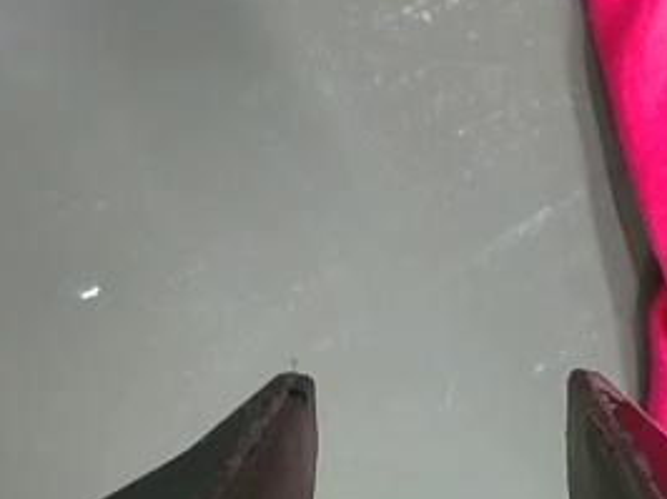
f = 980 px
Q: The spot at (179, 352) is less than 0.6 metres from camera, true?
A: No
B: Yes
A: B: Yes
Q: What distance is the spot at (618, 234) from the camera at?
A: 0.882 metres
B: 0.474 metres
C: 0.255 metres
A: C: 0.255 metres
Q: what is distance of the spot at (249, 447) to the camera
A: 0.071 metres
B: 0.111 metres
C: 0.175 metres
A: B: 0.111 metres
